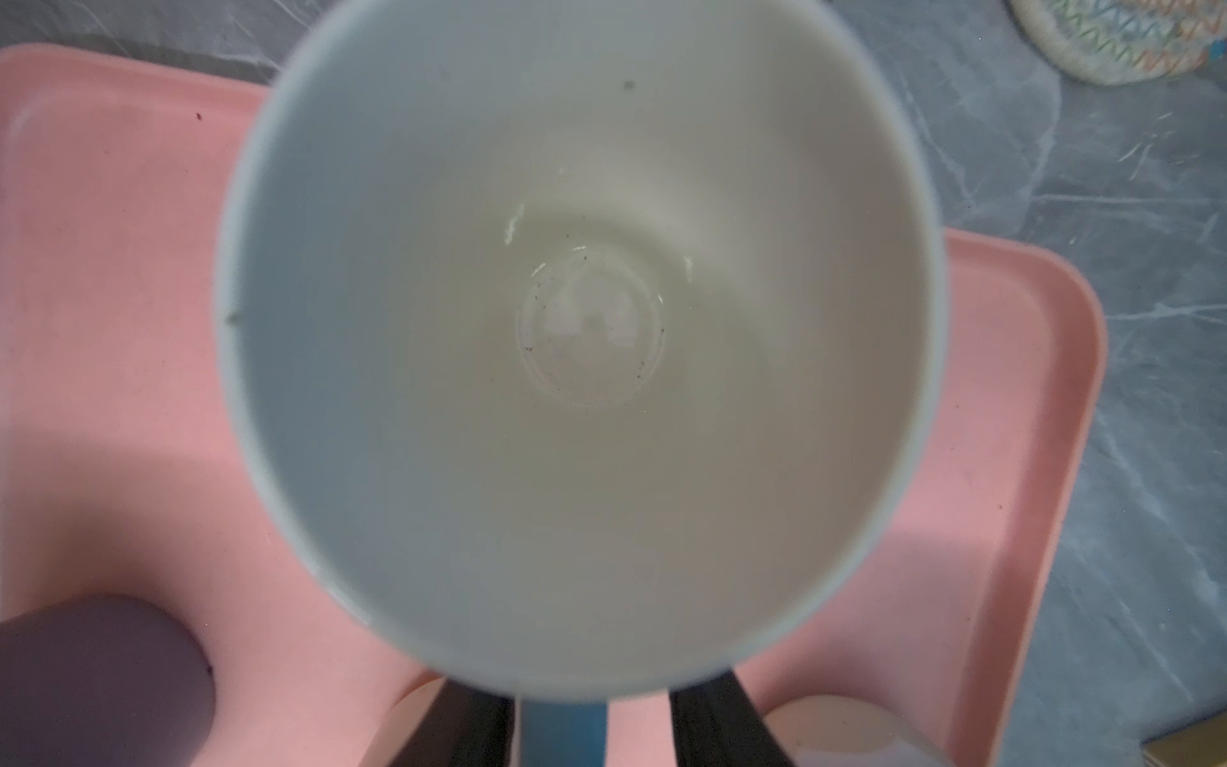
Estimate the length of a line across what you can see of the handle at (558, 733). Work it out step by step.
Actual size ≈ 1.3 cm
Endpoints: (521, 733), (606, 733)
Size in pixels = 606 - 521 = 85 px
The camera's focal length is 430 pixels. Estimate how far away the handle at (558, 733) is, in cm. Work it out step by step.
Distance from the camera = focal length * actual size / size in pixels = 430 * 1.3 / 85 = 6.6 cm
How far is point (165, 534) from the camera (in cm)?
15.8
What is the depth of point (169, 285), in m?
0.149
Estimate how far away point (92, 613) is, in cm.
14.6
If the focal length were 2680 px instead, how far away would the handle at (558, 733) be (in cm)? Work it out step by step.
Distance from the camera = focal length * actual size / size in pixels = 2680 * 1.3 / 85 = 41.0 cm
